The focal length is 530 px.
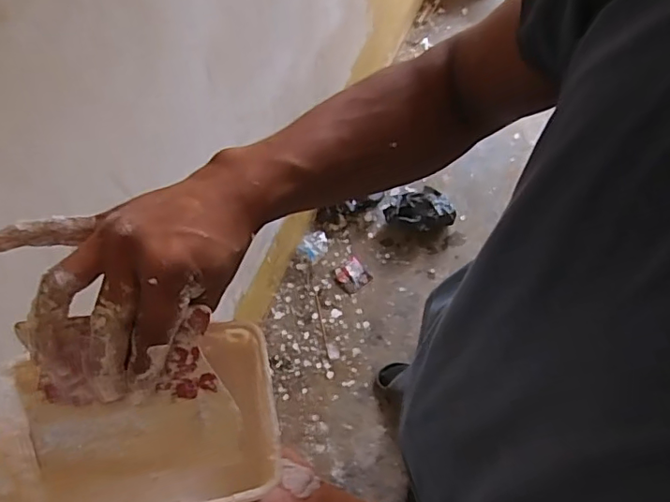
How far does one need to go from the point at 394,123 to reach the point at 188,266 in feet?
0.617

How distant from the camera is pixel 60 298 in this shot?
0.947 ft

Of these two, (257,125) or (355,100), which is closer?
(355,100)

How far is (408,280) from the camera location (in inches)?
59.53

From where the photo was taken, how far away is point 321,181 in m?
0.372

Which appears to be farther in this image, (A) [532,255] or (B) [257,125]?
(B) [257,125]

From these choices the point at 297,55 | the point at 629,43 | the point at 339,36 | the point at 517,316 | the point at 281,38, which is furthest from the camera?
the point at 339,36

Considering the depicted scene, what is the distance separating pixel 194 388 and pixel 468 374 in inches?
7.96

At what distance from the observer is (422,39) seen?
1890 millimetres

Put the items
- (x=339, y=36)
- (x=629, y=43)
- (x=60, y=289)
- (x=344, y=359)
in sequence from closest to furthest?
(x=629, y=43)
(x=60, y=289)
(x=339, y=36)
(x=344, y=359)

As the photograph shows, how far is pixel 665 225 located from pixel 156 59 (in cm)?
56.7

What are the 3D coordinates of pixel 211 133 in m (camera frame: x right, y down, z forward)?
(-0.191, -0.179, 0.843)

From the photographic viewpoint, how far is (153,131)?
0.672 metres

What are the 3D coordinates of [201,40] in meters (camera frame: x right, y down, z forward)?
(-0.169, -0.265, 0.704)

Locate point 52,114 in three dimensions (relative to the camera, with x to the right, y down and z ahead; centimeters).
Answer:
(-26.8, -12.8, 52.1)

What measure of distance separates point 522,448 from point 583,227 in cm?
13.9

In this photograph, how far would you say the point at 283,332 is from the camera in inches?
56.11

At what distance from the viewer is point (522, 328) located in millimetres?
318

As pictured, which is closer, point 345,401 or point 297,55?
point 297,55

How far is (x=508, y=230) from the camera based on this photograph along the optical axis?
1.117ft

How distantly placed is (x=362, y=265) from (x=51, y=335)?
1.239 meters

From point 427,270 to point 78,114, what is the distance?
3.700 feet

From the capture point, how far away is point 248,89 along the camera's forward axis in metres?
0.896
